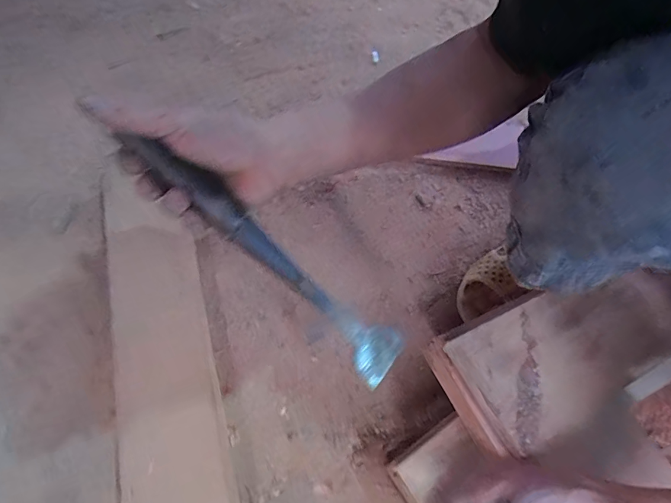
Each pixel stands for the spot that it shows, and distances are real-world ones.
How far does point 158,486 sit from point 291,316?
0.751 ft

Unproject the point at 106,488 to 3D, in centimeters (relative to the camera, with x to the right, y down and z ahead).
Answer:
(-24.5, 25.4, 42.9)

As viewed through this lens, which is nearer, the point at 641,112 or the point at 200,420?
the point at 641,112

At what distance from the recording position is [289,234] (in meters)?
0.589

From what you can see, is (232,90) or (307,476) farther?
(232,90)

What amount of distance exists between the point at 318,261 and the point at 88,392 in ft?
1.075

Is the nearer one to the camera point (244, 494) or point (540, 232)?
point (540, 232)

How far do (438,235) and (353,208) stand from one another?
0.438 ft

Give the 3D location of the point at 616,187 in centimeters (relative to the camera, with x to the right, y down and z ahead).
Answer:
(13.0, -2.9, 18.5)

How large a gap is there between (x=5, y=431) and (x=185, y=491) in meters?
0.233

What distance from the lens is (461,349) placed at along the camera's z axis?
0.372m

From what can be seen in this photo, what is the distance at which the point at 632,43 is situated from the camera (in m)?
0.199

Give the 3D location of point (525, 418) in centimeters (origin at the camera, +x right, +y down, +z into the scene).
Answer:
(16.1, 14.1, 33.9)

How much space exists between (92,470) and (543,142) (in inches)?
20.75

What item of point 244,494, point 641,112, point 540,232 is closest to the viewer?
point 641,112

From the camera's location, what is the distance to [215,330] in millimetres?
510

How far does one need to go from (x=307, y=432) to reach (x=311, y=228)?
0.279 meters

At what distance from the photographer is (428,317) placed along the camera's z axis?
53.3 centimetres

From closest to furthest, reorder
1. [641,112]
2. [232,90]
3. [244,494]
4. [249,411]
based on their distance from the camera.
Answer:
[641,112] < [244,494] < [249,411] < [232,90]

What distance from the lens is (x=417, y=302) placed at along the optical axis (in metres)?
0.544

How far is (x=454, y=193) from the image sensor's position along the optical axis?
0.633 m

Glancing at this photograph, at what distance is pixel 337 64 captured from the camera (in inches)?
31.06

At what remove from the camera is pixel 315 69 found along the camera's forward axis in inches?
30.65
